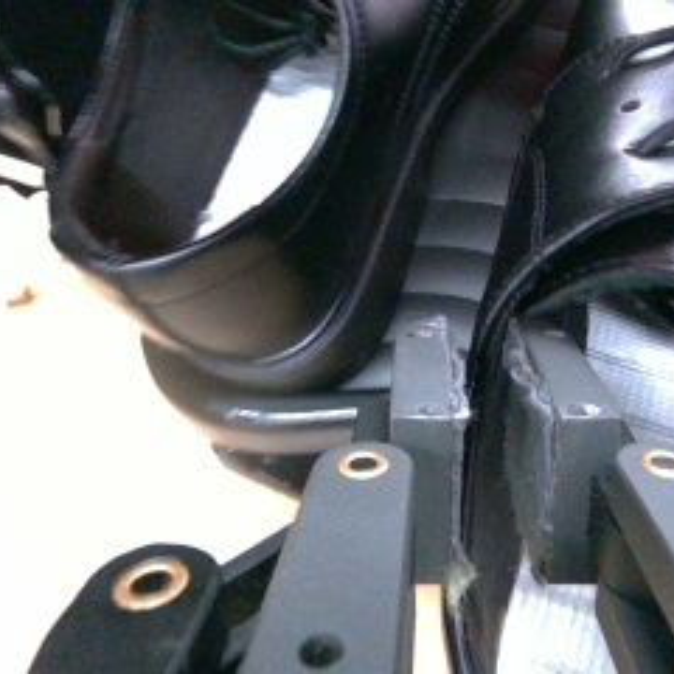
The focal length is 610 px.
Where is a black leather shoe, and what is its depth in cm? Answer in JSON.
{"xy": [262, 296], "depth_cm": 16.8}
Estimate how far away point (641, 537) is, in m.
0.064
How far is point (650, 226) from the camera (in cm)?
9.5
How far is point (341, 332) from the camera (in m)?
0.196
